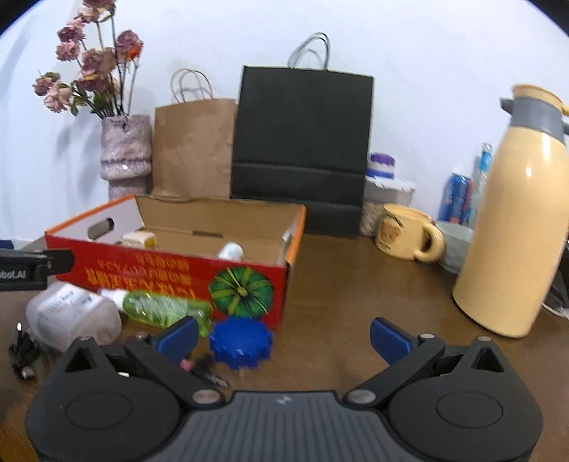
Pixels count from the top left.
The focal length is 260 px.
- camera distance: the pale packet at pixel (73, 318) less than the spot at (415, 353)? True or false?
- False.
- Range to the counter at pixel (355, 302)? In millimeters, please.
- Close to 305 mm.
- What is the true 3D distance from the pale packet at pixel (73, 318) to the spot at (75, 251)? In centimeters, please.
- Around 12.2 cm, point to point.
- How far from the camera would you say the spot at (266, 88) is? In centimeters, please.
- The spot at (266, 88) sits about 42.2 cm away.
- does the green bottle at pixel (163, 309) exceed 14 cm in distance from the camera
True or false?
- True.
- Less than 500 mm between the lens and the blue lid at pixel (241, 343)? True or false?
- True.
